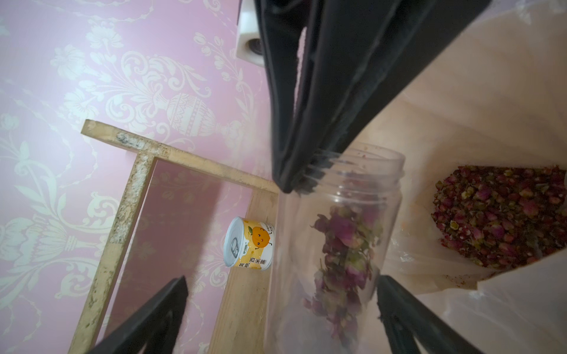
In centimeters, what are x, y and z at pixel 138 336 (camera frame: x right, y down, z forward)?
(-4.6, 4.9, 6.4)

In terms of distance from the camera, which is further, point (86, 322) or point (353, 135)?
point (86, 322)

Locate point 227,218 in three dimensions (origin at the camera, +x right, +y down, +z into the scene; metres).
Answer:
(-0.130, 0.101, 0.480)

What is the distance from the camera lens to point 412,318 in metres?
0.068

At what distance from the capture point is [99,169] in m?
0.359

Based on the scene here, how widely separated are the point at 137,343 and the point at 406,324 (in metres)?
0.092

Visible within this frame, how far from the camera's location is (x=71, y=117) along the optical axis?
335mm

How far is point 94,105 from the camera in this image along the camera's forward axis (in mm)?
349

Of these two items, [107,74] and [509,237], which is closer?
[509,237]

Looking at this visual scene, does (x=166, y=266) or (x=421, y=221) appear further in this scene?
(x=166, y=266)

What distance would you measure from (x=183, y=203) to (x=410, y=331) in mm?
443

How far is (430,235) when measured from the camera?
0.998ft

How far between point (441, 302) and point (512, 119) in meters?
0.173

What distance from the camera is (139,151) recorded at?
0.198 metres

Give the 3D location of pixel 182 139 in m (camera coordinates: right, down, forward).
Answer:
(-0.210, -0.067, 0.420)

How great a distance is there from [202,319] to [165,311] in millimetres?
496

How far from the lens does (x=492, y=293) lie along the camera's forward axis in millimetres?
110

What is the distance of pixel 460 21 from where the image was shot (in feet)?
0.168

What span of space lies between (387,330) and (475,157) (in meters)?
0.308

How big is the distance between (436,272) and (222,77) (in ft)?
1.664

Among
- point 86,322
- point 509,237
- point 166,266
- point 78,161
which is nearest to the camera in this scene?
point 86,322

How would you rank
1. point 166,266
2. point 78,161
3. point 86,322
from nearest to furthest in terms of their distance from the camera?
point 86,322
point 78,161
point 166,266

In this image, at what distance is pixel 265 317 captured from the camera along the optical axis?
30.1 centimetres
